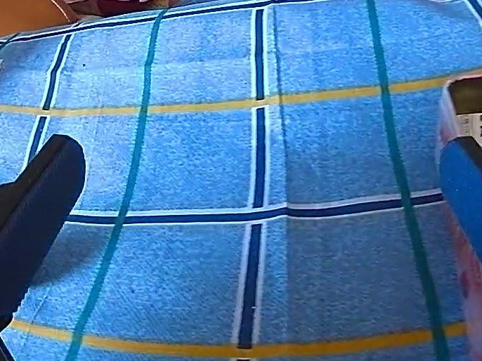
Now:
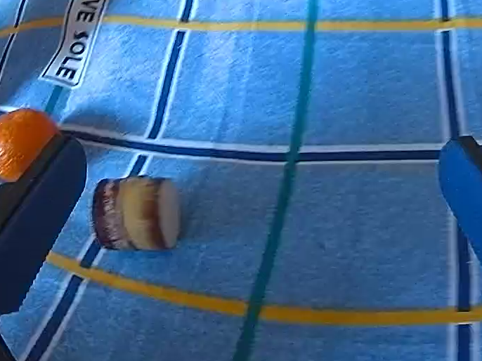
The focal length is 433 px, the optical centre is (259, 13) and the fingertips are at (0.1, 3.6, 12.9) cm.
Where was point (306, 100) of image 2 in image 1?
[135, 174]
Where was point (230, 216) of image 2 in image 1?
[68, 266]
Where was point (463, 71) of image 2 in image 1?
[274, 143]
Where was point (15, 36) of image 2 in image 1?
out of view
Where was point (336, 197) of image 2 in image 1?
[149, 252]
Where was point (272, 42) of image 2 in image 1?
[112, 125]
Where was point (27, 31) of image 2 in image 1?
out of view
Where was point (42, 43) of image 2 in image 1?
out of view
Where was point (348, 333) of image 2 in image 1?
[145, 359]
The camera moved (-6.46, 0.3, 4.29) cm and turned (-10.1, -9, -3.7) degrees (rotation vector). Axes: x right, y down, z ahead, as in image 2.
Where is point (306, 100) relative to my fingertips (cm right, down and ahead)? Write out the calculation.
Same point in image 1: (135, 174)
Lens distortion: too large to triangulate
Depth by eye ~ 22.2 cm
Right of the camera = (x - centre x) * depth / focal length = (306 - 259) * 22.2 / 433 = 2.4 cm
Down from the camera = (y - centre y) * depth / focal length = (100 - 13) * 22.2 / 433 = 4.5 cm
From the fingertips = (right, down, depth) - fingertips = (2.4, 4.5, 22.2) - (0.1, 3.6, 12.9) = (2.3, 0.9, 9.3) cm
Is that point where the fingertips would close? no
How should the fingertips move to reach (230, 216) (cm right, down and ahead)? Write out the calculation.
Same point in image 1: (68, 266)
Lens distortion: too large to triangulate
Depth by eye ~ 17.7 cm
Right of the camera ~ -1.3 cm
Down from the camera ~ 9.0 cm
From the fingertips = (right, down, depth) - fingertips = (-1.3, 9.0, 17.7) - (0.1, 3.6, 12.9) = (-1.4, 5.4, 4.8) cm
Is that point where the fingertips would close? no
